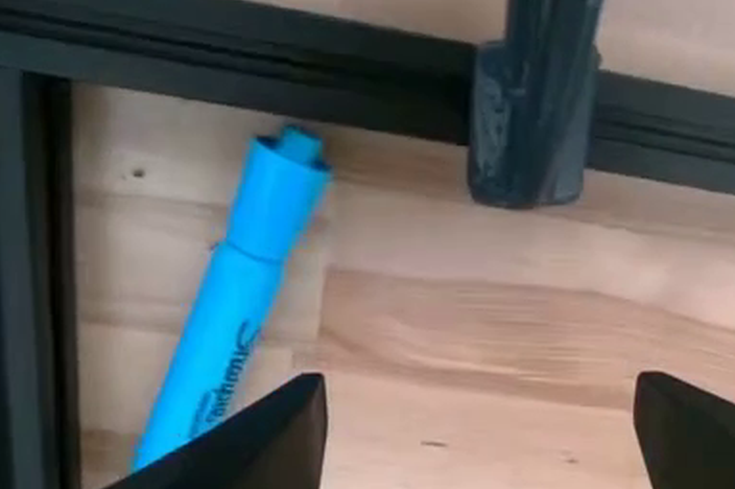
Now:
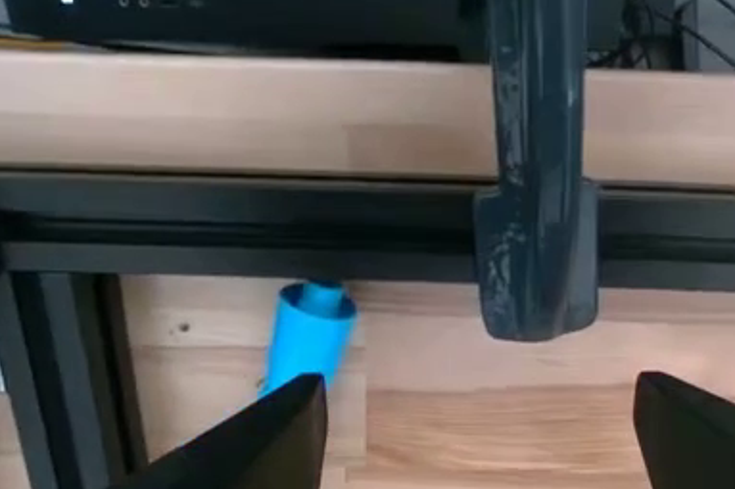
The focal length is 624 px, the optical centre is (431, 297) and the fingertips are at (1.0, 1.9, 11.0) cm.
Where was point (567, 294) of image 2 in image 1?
[556, 166]
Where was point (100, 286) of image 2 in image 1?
[48, 101]
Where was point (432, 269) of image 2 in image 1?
[419, 127]
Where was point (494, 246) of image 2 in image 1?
[491, 102]
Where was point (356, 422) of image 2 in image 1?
[311, 303]
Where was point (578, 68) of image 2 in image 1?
out of view
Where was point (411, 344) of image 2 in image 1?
[380, 222]
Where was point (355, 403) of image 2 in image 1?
[313, 281]
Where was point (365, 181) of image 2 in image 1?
[358, 18]
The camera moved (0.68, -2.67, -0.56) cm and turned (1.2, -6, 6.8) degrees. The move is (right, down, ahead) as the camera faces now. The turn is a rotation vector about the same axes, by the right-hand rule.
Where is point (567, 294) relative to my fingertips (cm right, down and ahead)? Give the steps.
Match in image 1: (556, 166)
Lens distortion: small
Without the rotation = (556, 166) rotated by (-1.2, 6, -6.8) degrees = (609, 158)
Shift in y = 158 - 294 = -136 px
Pixels from centre = 158 - 297 = -139 px
Depth = (focal length · move down - pixels from centre · move ahead) / shift = (624 · (-2.67) - (-139) · (-0.56)) / (-136) = (-1666.08 - 77.84) / (-136) = -1743.92 / (-136) = 12.8 cm
Right of the camera = (x - centre x) · depth / focal length = (567 - 431) · 12.8 / 624 = 2.8 cm
Down from the camera = (y - centre y) · depth / focal length = (294 - 297) · 12.8 / 624 = -0.1 cm
From the fingertips = (right, down, depth) - fingertips = (2.8, -0.1, 12.8) - (1.0, 1.9, 11.0) = (1.8, -2.0, 1.8) cm
Between the fingers? no
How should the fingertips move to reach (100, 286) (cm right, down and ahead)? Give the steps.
Match in image 1: (48, 101)
Lens distortion: small
Without the rotation = (48, 101) rotated by (-1.2, 6, -6.8) degrees = (116, 166)
Shift in y = 166 - 286 = -120 px
Pixels from centre = 166 - 297 = -131 px
Depth = (focal length · move down - pixels from centre · move ahead) / shift = (624 · (-2.67) - (-131) · (-0.56)) / (-120) = (-1666.08 - 73.36) / (-120) = -1739.44 / (-120) = 14.5 cm
Right of the camera = (x - centre x) · depth / focal length = (100 - 431) · 14.5 / 624 = -7.7 cm
Down from the camera = (y - centre y) · depth / focal length = (286 - 297) · 14.5 / 624 = -0.3 cm
From the fingertips = (right, down, depth) - fingertips = (-7.7, -0.3, 14.5) - (1.0, 1.9, 11.0) = (-8.7, -2.2, 3.5) cm
Between the fingers? no
